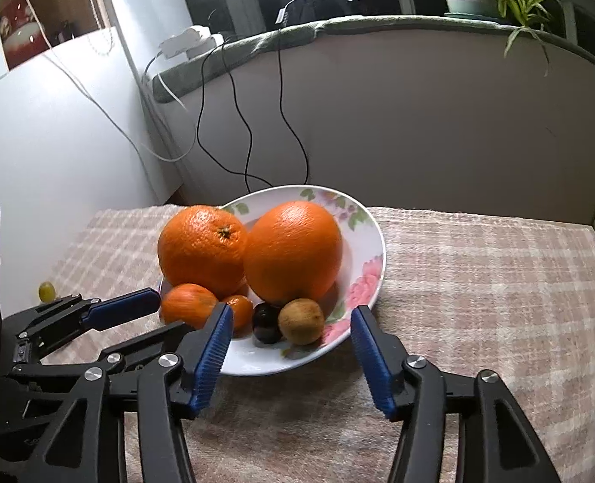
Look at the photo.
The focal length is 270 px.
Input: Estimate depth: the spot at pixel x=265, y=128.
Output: Roughly 51.0 centimeters from the viewpoint.
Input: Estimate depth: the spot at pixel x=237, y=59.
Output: Roughly 41.3 centimeters from the viewpoint.
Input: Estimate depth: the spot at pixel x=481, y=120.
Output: Roughly 36.6 centimeters from the viewpoint.
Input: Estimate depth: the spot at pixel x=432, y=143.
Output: Roughly 43.9 centimeters from the viewpoint.
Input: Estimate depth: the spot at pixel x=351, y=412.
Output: Roughly 13.0 centimeters from the viewpoint.
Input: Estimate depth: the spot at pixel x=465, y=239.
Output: Roughly 20.1 centimeters from the viewpoint.
